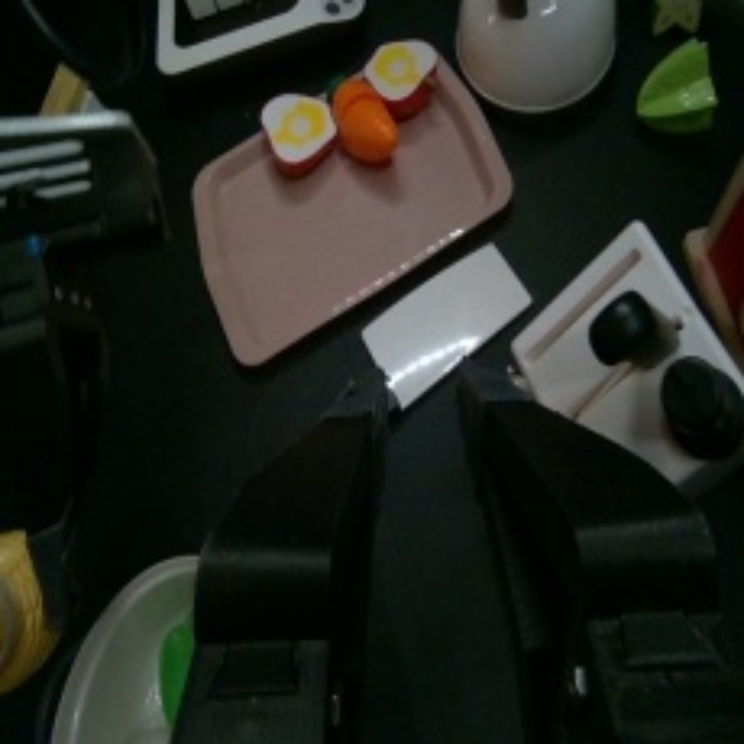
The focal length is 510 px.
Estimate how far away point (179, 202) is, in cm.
41.1
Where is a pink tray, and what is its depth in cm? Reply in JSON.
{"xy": [312, 240], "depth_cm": 37.4}
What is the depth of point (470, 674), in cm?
26.2
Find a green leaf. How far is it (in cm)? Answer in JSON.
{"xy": [677, 85], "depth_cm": 35.5}
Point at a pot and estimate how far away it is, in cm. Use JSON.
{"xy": [98, 645], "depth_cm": 24.8}
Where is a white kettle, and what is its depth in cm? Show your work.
Position in the image: (541, 8)
Opposite edges: (460, 16), (616, 16)
Apparent span = 616 - 460 = 156 px
True span ≈ 11.4 cm
Distance = focal length × true span / apparent span = 510 × 11.4 / 156 = 37.3 cm
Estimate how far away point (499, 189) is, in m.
0.364
